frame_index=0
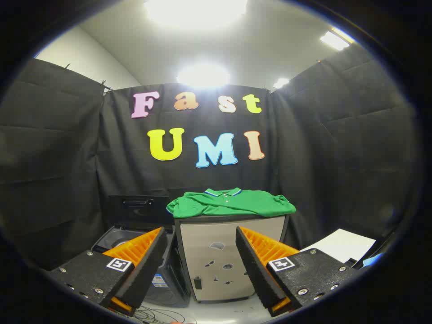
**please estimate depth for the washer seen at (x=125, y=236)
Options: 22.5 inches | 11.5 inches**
22.5 inches

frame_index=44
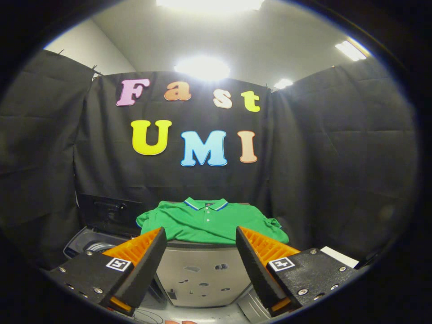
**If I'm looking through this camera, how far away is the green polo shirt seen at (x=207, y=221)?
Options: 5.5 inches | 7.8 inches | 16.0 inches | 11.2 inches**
16.0 inches

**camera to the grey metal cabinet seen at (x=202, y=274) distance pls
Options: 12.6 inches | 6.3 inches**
12.6 inches

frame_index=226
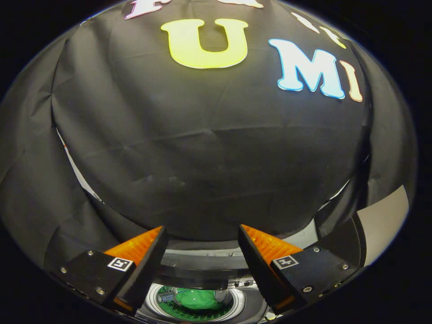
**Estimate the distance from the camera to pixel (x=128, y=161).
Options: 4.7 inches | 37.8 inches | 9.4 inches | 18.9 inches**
18.9 inches

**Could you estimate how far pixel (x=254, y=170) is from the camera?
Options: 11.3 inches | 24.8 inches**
24.8 inches

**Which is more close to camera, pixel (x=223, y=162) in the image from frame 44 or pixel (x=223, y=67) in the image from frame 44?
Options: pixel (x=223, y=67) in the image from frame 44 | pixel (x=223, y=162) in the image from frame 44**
pixel (x=223, y=162) in the image from frame 44

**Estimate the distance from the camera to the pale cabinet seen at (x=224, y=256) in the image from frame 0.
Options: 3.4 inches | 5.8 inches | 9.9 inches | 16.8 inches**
16.8 inches

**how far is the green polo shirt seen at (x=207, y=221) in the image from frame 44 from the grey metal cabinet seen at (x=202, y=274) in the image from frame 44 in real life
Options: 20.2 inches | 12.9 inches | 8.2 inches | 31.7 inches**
8.2 inches

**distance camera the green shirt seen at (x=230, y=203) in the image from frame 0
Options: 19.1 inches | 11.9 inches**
19.1 inches

